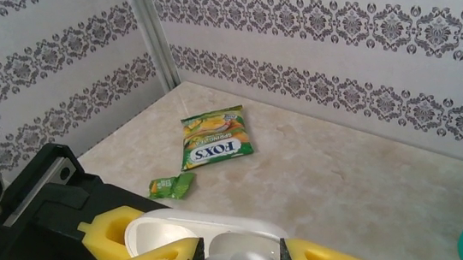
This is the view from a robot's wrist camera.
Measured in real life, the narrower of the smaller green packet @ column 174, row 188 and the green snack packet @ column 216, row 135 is the smaller green packet.
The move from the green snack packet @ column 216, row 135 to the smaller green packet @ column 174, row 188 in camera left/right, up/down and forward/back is 6.7 cm to the left, 9.0 cm down and 7.6 cm back.
